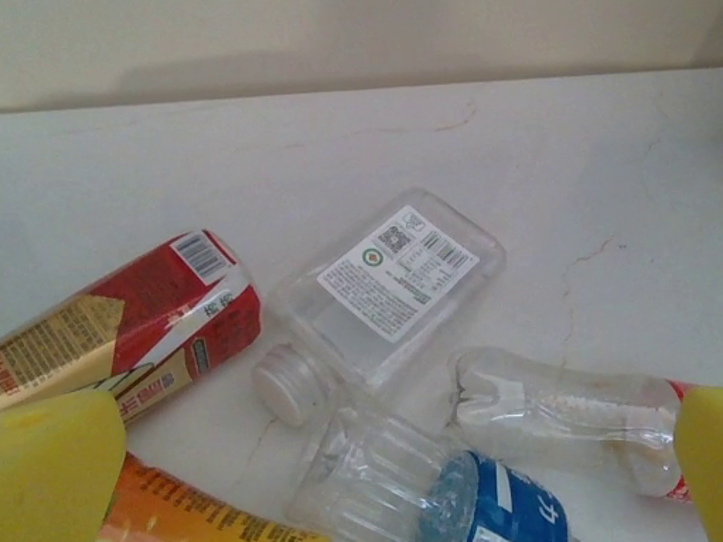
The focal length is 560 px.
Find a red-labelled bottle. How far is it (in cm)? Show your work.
Position in the image: (573, 421)
Endpoints: (563, 470), (581, 371)
Size in pixels = sqrt((581 - 563)^2 + (470 - 371)^2) = 101 px
True size ≈ 5.3 cm
Depth = focal length * true size / size in pixels = 560 * 5.3 / 101 = 29.4 cm
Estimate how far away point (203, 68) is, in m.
0.47
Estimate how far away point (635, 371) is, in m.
0.37
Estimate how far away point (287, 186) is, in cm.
43.0
